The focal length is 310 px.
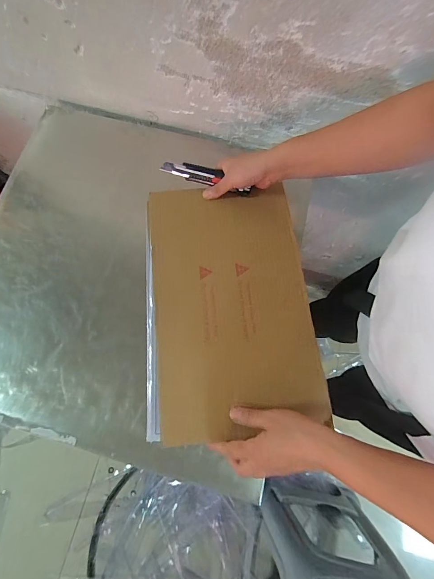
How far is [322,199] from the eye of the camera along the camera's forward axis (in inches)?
31.37

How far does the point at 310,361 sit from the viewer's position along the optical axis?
50.0 cm

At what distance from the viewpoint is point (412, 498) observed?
34.5cm

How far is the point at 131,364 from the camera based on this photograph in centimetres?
54.4

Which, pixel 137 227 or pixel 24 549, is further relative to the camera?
pixel 24 549

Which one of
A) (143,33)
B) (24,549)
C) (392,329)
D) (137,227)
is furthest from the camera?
(24,549)

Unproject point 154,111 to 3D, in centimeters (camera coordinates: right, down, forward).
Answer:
(-14.0, -39.3, 61.9)

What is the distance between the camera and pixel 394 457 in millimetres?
384

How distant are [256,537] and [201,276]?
1.083 m

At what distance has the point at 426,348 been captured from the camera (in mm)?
283

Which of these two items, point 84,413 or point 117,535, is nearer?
point 84,413

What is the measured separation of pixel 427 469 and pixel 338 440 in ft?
0.277

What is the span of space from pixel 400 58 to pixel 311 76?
12.1cm

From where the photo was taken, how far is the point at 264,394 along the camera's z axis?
19.47 inches

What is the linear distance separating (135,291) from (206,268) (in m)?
0.150

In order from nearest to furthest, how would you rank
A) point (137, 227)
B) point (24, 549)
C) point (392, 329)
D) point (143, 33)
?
point (392, 329) < point (143, 33) < point (137, 227) < point (24, 549)

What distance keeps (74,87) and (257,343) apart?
65.7cm

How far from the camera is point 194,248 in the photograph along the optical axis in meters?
0.523

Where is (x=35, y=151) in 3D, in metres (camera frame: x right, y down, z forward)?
(-0.407, -0.311, 0.622)

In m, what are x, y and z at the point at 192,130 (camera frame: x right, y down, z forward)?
(-0.058, -0.362, 0.648)

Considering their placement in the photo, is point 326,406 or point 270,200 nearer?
point 326,406

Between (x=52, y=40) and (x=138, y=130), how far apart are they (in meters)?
0.223

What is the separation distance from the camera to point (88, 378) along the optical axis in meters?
0.533
